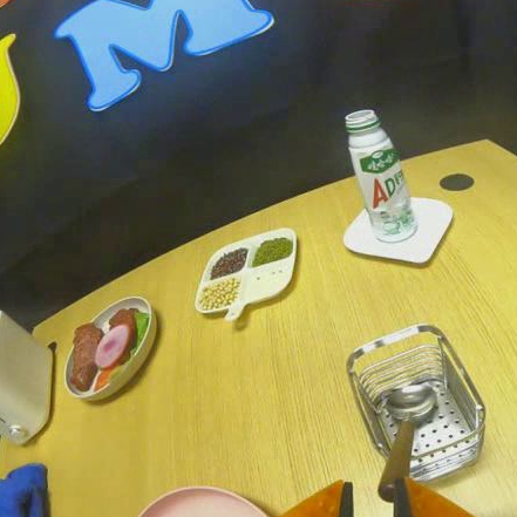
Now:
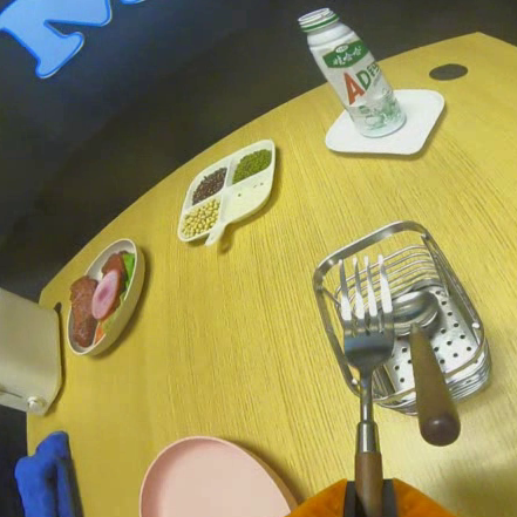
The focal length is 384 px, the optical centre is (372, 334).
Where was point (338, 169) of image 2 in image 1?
[353, 268]
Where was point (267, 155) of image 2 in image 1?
[288, 244]
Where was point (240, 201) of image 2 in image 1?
[259, 284]
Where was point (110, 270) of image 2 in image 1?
[119, 324]
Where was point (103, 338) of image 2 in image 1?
[105, 387]
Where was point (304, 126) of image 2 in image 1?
[323, 220]
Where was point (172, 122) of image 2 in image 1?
[202, 193]
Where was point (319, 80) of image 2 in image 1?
[343, 178]
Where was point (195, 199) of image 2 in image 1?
[214, 274]
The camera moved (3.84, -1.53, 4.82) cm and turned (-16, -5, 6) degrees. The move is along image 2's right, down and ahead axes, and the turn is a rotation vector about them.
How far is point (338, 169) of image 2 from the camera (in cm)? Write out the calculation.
Match in image 1: (353, 268)
Lens distortion: too large to triangulate
Depth by eye ≈ 40.3 cm
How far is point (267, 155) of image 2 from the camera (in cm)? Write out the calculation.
Match in image 1: (288, 244)
Lens distortion: too large to triangulate
Depth by eye ≈ 44.9 cm
